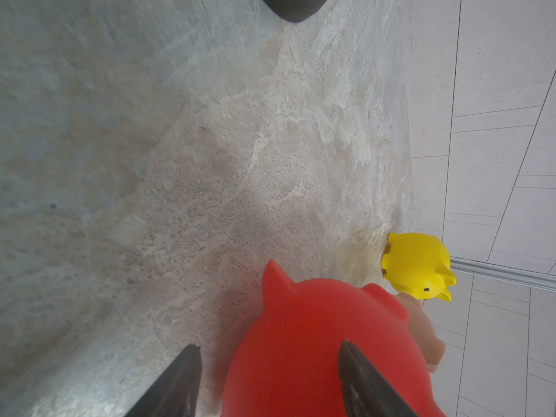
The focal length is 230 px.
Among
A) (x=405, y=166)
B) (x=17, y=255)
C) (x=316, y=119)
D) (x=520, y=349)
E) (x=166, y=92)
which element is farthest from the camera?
(x=520, y=349)

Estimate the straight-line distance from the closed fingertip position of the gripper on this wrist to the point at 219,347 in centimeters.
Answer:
5.8

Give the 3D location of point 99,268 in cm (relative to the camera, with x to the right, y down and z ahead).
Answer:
(-6.7, 2.1, 8.5)

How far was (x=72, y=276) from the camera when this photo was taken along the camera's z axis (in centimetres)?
7.8

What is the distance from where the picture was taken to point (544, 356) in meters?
0.635

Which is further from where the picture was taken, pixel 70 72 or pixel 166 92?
pixel 166 92

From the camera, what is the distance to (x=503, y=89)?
407 millimetres

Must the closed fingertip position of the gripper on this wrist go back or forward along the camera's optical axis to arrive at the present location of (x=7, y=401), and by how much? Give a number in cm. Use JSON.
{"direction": "back", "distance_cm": 2.6}

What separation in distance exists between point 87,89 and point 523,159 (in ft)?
2.242

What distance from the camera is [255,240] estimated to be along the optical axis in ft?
0.496

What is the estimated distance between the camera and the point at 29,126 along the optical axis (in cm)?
6.9

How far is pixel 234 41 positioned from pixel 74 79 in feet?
0.255

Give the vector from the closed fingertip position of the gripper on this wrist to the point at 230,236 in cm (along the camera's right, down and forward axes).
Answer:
(-2.5, -3.9, 4.1)

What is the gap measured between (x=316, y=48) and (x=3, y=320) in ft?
0.722

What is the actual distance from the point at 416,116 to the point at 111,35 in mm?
549

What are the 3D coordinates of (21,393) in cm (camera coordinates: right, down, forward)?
(-8.3, 5.6, 6.9)

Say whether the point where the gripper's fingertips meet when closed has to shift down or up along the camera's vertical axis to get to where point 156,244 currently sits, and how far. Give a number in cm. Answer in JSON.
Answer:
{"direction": "up", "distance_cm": 4.0}

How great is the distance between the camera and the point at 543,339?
0.652 meters

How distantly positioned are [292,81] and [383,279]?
0.414m

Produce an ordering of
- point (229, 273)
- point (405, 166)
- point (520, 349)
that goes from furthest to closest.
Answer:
point (520, 349) > point (405, 166) > point (229, 273)

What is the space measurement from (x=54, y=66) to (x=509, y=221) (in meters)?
0.855

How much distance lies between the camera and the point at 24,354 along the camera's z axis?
70mm

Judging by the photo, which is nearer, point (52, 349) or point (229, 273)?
point (52, 349)

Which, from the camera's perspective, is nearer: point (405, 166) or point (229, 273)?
point (229, 273)

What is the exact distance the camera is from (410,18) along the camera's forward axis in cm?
38.0

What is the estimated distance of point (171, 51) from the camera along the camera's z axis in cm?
10.0

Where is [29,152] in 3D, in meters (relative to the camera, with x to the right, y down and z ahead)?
(-0.075, -0.016, 0.069)
